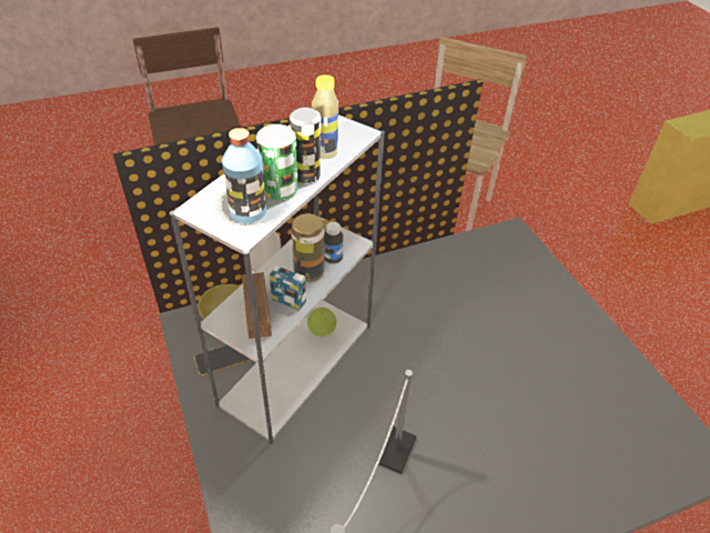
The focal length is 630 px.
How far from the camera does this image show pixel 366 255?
248.0cm

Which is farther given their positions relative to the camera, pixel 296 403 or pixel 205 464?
pixel 296 403

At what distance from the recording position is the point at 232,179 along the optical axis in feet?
3.341

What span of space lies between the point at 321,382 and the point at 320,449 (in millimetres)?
186

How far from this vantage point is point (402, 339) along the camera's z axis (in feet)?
5.633

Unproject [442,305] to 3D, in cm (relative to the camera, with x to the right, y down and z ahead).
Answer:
(24.9, 11.3, 180.6)

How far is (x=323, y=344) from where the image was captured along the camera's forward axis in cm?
168.1

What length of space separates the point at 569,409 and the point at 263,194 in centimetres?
98.3

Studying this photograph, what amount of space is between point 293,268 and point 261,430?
0.402m

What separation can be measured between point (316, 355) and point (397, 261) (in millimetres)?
437

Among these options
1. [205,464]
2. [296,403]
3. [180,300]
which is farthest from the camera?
[180,300]

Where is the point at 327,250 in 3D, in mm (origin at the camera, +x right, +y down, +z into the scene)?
(-63, -37, 1431)

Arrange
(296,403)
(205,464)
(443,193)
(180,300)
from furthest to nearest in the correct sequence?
(443,193) → (180,300) → (296,403) → (205,464)

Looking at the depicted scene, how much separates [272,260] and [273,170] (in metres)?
0.417

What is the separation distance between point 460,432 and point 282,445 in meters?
0.431

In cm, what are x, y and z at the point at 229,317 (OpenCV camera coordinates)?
(-27.1, 10.9, 133.6)

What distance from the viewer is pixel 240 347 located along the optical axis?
1281mm

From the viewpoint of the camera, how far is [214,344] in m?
1.682

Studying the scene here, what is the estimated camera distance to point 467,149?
2.293 meters

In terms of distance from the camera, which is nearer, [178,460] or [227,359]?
[227,359]

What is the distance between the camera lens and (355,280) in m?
1.865

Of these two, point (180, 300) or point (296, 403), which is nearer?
point (296, 403)

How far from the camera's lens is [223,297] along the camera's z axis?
5.874 ft
